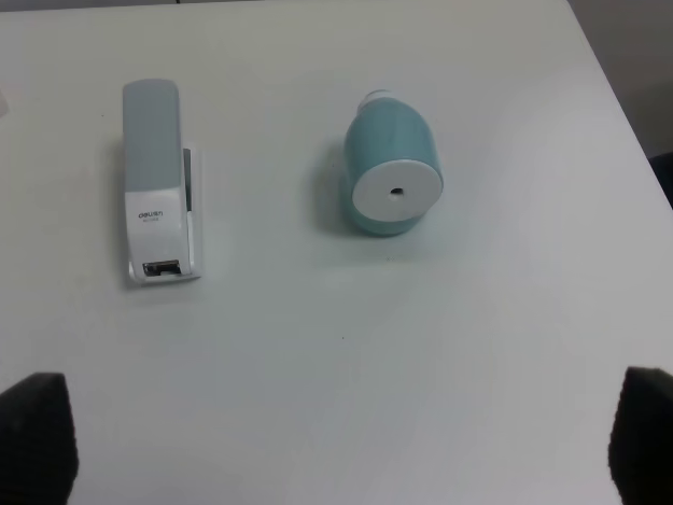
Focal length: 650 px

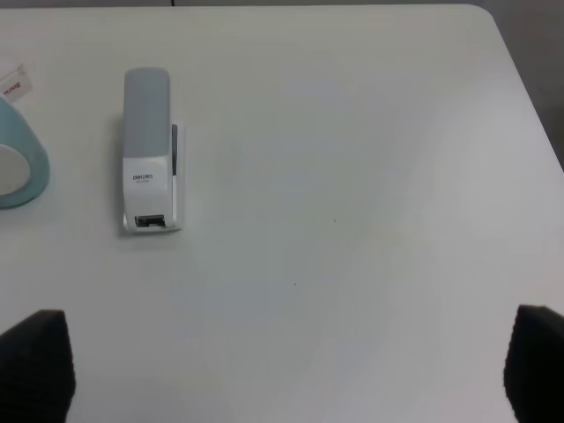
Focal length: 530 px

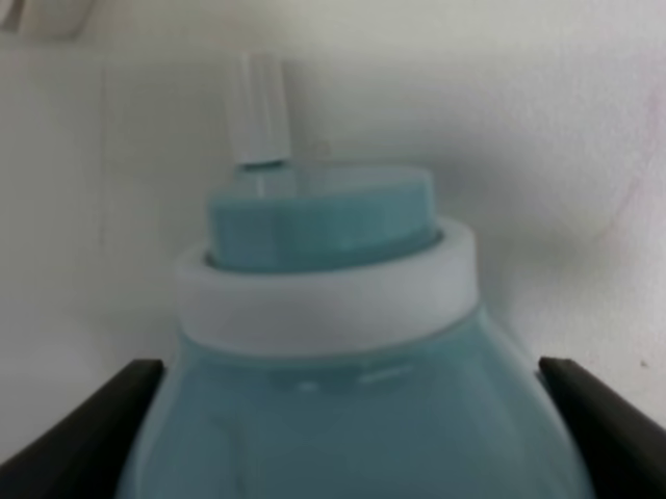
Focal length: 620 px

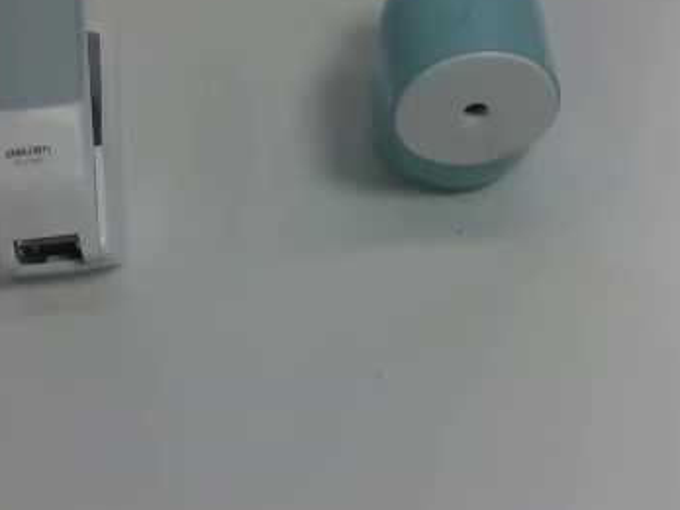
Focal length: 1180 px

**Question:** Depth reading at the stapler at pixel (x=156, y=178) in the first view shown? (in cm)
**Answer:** 42.0 centimetres

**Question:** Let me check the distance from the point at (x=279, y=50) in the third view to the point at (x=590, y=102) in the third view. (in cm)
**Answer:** 6.1 centimetres

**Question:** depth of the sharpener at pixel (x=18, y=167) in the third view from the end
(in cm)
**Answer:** 42.1 centimetres

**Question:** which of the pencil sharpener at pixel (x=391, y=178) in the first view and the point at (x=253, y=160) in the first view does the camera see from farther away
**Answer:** the point at (x=253, y=160) in the first view

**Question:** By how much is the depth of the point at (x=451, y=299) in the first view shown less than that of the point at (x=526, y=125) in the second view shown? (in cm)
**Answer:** 8.9 centimetres

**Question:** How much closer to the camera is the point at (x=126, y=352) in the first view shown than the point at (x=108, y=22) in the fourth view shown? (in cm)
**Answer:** 11.3 centimetres

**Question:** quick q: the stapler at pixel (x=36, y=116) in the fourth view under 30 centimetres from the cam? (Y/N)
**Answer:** N

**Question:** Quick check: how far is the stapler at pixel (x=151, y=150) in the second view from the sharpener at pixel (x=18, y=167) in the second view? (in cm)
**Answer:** 10.4 centimetres

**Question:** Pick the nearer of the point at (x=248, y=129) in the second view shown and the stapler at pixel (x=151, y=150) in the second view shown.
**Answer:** the stapler at pixel (x=151, y=150) in the second view shown

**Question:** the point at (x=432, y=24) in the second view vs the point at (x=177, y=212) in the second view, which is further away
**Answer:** the point at (x=432, y=24) in the second view

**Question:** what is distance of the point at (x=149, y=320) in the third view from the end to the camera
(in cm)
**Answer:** 40.6 centimetres

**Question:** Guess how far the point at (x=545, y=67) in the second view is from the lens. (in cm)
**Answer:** 92.7 centimetres

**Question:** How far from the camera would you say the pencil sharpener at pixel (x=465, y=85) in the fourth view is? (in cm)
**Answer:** 40.7 centimetres

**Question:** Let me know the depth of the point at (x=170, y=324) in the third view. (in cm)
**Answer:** 14.7 centimetres

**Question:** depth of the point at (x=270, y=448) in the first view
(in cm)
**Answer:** 38.0 centimetres

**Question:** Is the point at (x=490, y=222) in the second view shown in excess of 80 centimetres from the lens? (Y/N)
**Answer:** N

